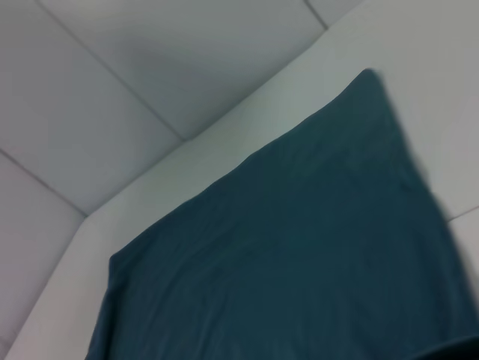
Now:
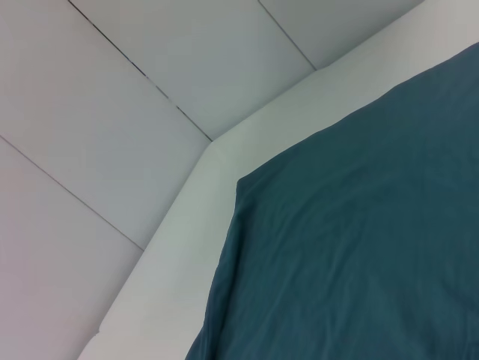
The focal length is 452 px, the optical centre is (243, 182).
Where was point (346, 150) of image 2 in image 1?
[210, 218]
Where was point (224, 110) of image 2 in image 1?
[98, 184]
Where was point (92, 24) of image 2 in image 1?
out of view
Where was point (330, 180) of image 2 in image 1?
[196, 249]
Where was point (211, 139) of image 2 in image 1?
[86, 215]
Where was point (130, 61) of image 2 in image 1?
out of view
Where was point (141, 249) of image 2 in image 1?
[9, 343]
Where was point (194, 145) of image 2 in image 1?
[67, 223]
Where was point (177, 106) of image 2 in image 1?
[45, 184]
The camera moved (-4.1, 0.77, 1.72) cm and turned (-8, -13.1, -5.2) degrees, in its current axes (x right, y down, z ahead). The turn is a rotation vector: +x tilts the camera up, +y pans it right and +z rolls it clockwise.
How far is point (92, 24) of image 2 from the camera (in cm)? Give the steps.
Same point in image 1: out of view, so can't triangulate
Depth ≈ 111.8 cm
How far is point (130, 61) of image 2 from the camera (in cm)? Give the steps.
Same point in image 1: out of view, so can't triangulate
Depth ≈ 116.7 cm
